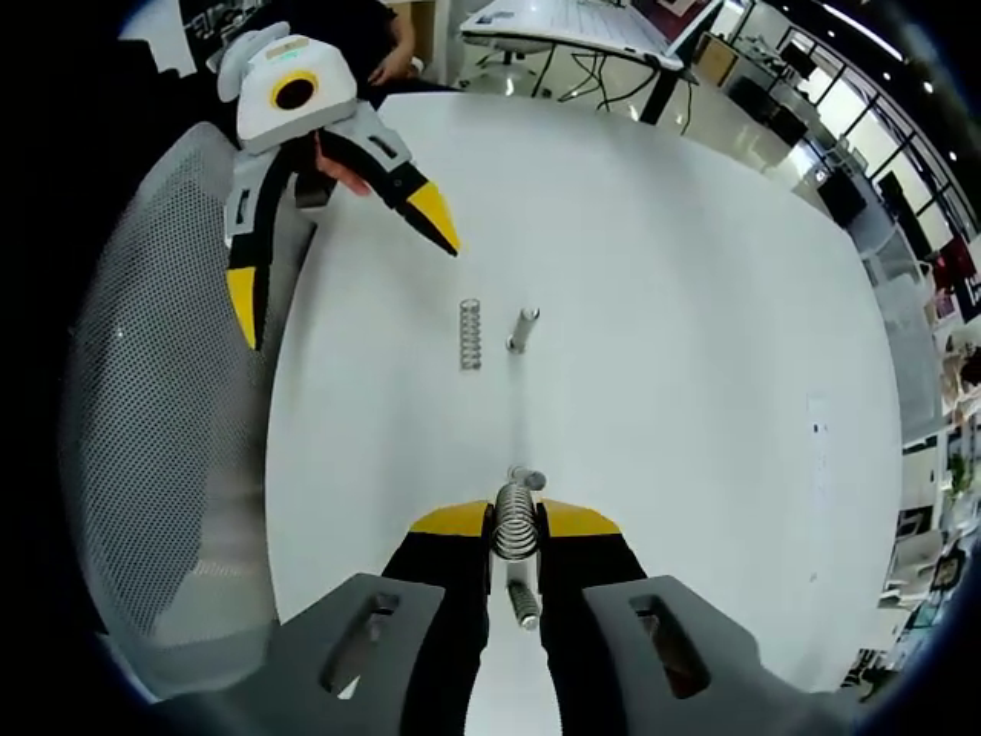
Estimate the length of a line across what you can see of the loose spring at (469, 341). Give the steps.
Actual size ≈ 5.6 cm
Opposite edges: (469, 299), (469, 370)
Size in the image = 370 − 299 = 71 px
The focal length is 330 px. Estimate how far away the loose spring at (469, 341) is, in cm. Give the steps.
Distance from the camera = focal length × actual size ÷ size in the image = 330 × 5.6 ÷ 71 = 26.0 cm
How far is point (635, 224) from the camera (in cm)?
30.5
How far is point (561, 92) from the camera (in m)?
1.649
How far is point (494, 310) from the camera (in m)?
0.255
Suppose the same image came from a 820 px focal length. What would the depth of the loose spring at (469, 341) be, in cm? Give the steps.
Distance from the camera = focal length × actual size ÷ size in the image = 820 × 5.6 ÷ 71 = 64.7 cm
